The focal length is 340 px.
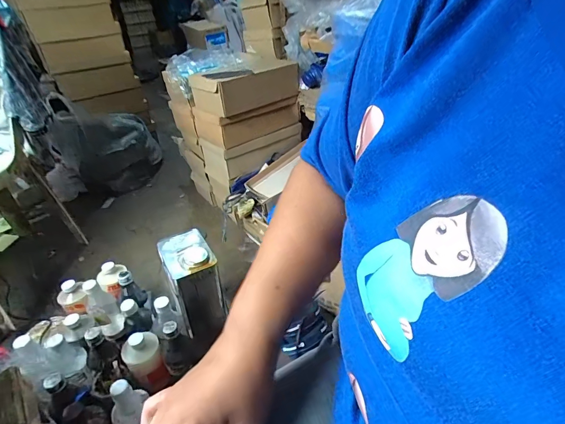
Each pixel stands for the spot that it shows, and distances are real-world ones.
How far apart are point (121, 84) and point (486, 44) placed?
178.3cm

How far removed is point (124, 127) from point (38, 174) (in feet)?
1.650

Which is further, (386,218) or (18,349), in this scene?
(18,349)

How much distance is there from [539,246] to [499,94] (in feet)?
0.230

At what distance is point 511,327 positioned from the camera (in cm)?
12.8

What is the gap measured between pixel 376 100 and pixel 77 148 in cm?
149.4

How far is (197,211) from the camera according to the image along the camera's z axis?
4.483 feet

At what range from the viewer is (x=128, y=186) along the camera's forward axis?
1.476 meters

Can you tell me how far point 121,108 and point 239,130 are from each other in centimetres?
96.1

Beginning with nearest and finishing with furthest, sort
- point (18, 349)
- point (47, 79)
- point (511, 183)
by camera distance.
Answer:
point (511, 183), point (18, 349), point (47, 79)

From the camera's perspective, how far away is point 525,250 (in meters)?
0.135

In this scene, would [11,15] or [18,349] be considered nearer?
[18,349]

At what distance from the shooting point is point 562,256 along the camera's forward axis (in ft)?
0.417

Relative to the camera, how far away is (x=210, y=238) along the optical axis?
118.0cm

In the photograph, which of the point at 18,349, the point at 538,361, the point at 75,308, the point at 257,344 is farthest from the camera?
the point at 75,308

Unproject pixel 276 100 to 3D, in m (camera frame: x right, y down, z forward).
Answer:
(-0.018, -0.359, 1.102)

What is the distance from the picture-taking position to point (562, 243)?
12.8 centimetres

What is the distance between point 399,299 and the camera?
0.525 feet

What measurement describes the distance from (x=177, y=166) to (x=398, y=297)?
1607 mm

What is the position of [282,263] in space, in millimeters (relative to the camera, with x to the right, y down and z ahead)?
(0, 45, 299)

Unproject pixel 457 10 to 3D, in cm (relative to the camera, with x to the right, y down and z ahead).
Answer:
(8.4, -9.6, 16.3)

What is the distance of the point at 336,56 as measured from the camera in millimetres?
736

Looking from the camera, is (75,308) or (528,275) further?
(75,308)
